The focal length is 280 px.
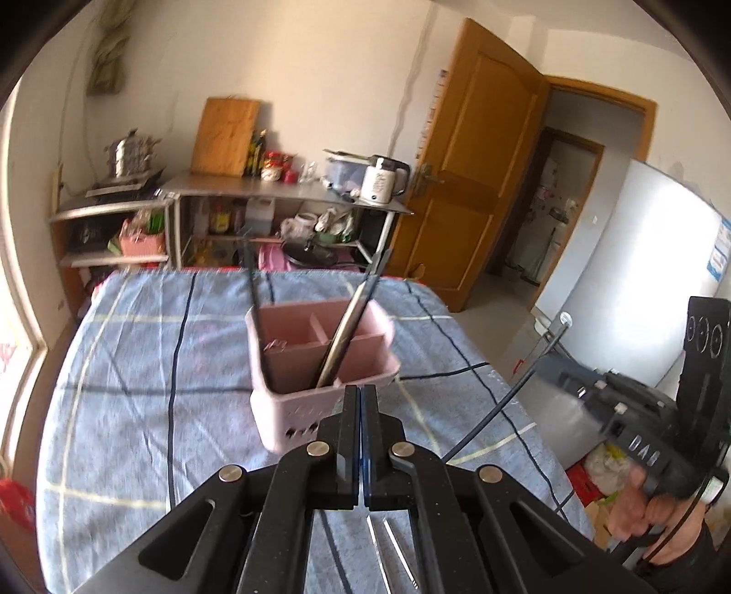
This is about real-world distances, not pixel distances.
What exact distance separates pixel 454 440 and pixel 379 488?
1.122 ft

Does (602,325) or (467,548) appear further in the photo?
(602,325)

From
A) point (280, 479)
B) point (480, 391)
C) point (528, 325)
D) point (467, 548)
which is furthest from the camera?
point (528, 325)

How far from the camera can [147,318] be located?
1.237ft

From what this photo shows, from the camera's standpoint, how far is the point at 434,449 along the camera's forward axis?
34.2 cm

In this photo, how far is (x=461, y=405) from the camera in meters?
0.417

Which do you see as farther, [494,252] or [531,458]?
[494,252]

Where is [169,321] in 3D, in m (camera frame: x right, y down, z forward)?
(-0.322, 0.002, 0.390)

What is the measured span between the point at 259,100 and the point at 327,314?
147.0cm

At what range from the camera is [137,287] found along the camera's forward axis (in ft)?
1.386

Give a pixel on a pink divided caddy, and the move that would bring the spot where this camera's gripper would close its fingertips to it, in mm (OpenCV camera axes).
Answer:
(319, 365), offset (-45, 13, 161)

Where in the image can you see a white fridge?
(640, 283)

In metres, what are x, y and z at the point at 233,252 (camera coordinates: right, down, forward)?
(-0.764, -0.400, 1.506)

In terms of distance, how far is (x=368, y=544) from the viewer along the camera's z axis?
0.227m

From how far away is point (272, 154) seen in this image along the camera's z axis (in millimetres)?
1254

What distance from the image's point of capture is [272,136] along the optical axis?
123.6 centimetres

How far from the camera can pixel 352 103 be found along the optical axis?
4.090 ft

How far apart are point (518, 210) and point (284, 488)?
3.513 metres

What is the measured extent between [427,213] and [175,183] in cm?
132.6

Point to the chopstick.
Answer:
(497,406)
